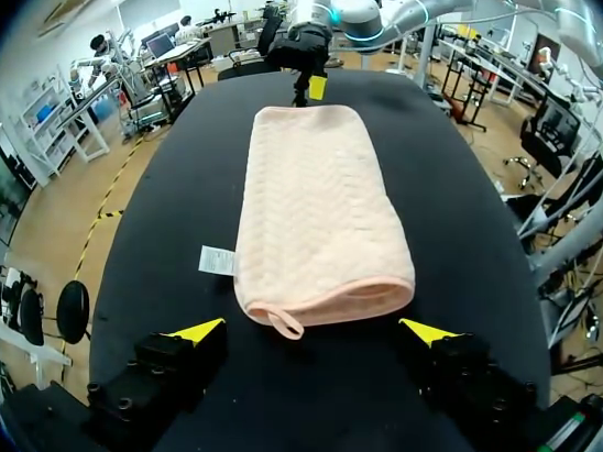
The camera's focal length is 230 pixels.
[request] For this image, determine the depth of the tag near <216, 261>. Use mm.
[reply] 241 mm.
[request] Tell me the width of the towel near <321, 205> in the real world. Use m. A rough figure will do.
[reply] 0.17 m.
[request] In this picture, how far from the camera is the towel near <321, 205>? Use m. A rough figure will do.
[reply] 0.26 m.
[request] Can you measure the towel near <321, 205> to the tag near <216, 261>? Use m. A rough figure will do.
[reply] 0.13 m.
